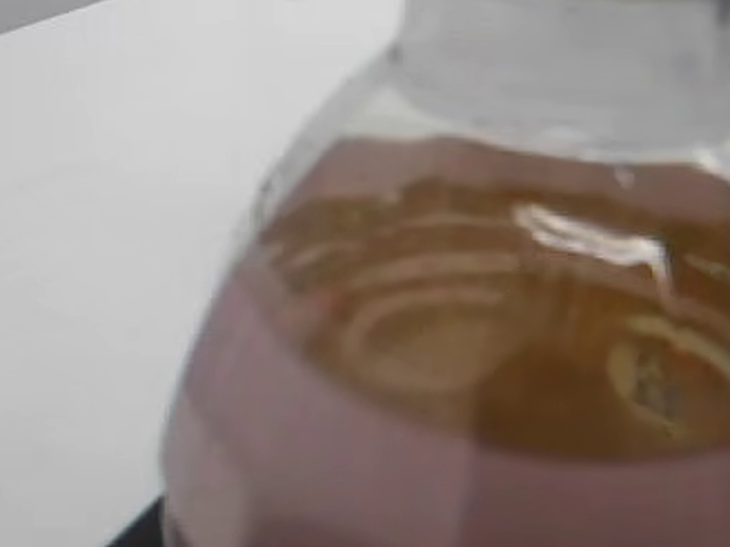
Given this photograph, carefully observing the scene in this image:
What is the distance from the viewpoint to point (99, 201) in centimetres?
42.1

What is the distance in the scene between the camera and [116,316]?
14.14 inches

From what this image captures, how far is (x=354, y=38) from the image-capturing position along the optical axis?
59.2 cm

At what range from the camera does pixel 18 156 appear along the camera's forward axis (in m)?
0.444

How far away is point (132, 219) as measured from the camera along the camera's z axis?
41.3cm

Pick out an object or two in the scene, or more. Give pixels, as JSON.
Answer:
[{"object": "bottle", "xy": [544, 485]}]

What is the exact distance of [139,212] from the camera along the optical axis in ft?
1.365

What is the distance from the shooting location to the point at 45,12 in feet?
2.099
